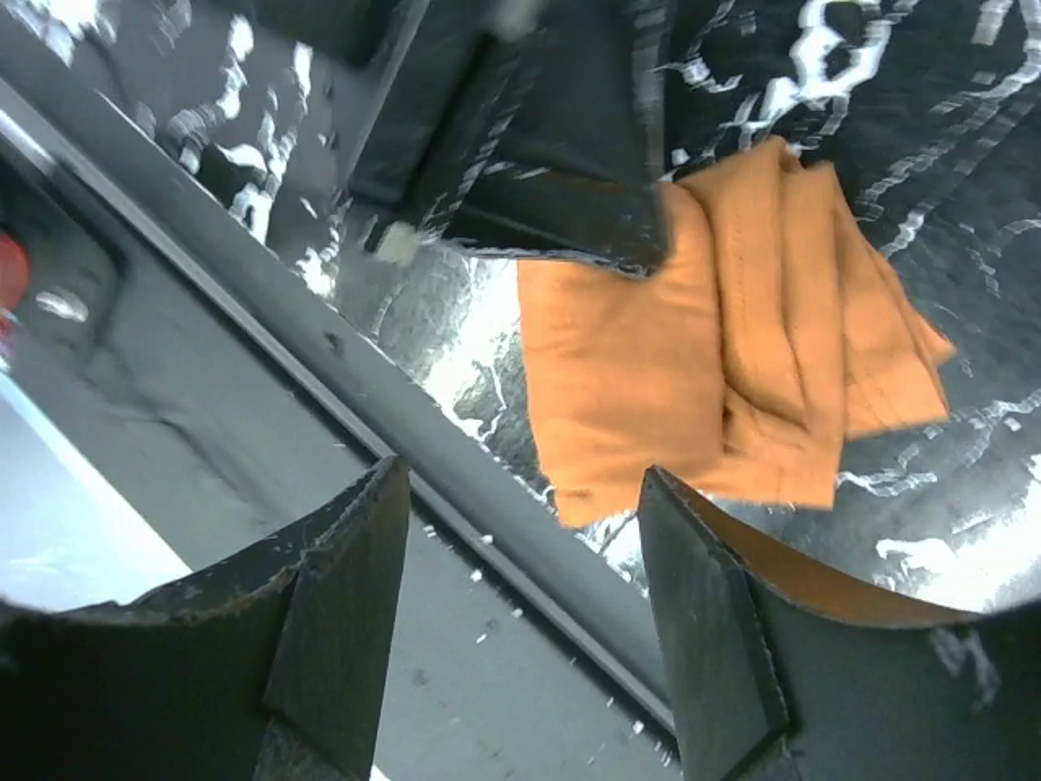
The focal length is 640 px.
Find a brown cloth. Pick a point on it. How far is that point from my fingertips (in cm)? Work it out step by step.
Where the fingertips would meet: pixel (519, 480), depth ~ 14.9 cm
Brown cloth: pixel (775, 345), depth ~ 18.3 cm
Forward = object depth - fingertip depth = 18.3 - 14.9 = 3.4 cm
Right of the fingertips ~ 7.3 cm
Down from the fingertips ~ -3.4 cm
Straight-line distance = sqrt(forward**2 + right**2 + down**2) = sqrt(3.4**2 + 7.3**2 + (-3.4)**2) = 8.7 cm
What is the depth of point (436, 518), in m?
0.266
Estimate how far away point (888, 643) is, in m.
0.046
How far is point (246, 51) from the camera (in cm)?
25.6
